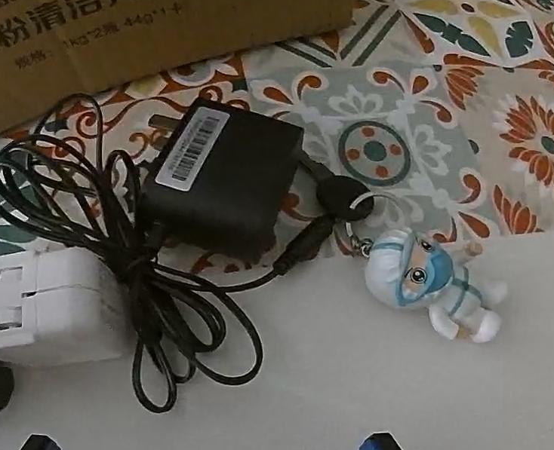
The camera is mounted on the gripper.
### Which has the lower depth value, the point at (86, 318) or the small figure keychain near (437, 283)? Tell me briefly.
The point at (86, 318) sits closer.

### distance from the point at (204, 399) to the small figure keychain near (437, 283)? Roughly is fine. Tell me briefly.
Looks like 3 inches.

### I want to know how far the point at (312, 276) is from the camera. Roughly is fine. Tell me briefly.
Depth: 7 inches.

